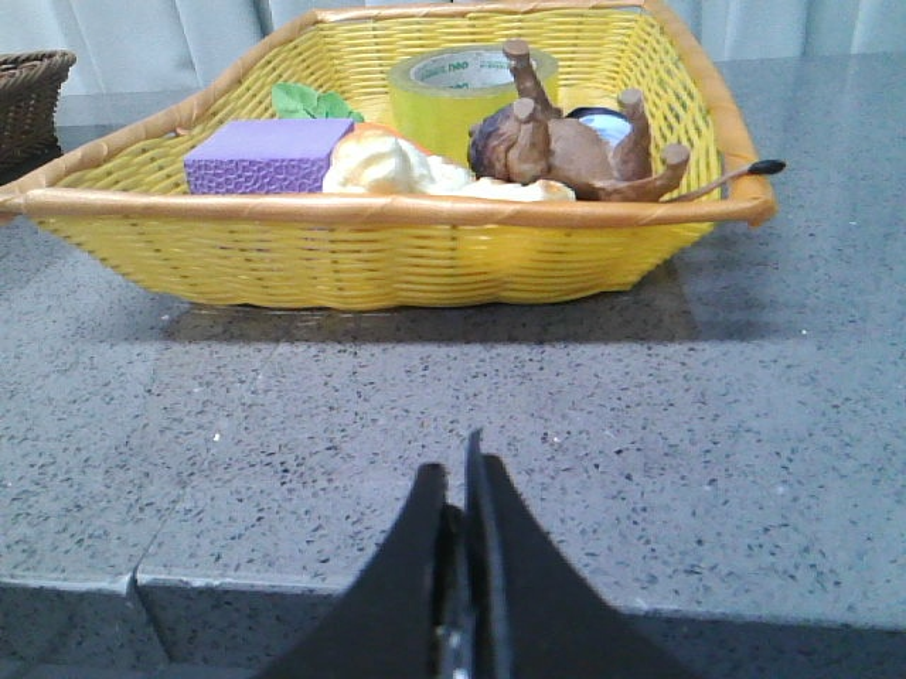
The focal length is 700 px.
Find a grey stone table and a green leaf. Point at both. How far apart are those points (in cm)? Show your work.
Grey stone table: pixel (793, 423), depth: about 22.9 cm
Green leaf: pixel (306, 99), depth: about 40.4 cm
Difference in the image plane: about 25.3 cm
Depth difference = 40.4 - 22.9 = 17.5 cm
Straight-line distance = sqrt(difference in the image plane^2 + depth difference^2) = sqrt(25.3^2 + 17.5^2) = 30.8 cm
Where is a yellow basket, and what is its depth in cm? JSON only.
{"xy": [425, 262], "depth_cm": 26.2}
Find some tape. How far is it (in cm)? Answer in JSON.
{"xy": [457, 94], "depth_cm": 41.9}
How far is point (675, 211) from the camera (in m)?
0.239
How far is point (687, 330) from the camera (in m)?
0.280
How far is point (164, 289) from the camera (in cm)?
28.8
